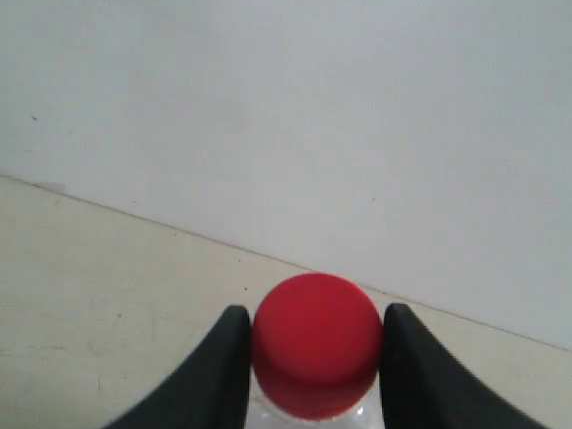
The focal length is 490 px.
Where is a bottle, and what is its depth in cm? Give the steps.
Location: (330, 309)
Edge pixels: (253, 371), (376, 371)
Apparent size = 376 - 253 = 123 px
True size ≈ 2.7 cm
Distance = focal length * true size / apparent size = 490 * 2.7 / 123 = 10.8 cm
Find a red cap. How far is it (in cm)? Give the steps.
Location: (316, 324)
Edge pixels: (317, 273), (317, 419)
Apparent size = 419 - 273 = 146 px
True size ≈ 3.2 cm
Distance = focal length * true size / apparent size = 490 * 3.2 / 146 = 10.7 cm
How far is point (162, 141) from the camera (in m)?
0.310
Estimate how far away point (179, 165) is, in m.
0.324
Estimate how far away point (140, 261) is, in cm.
35.3
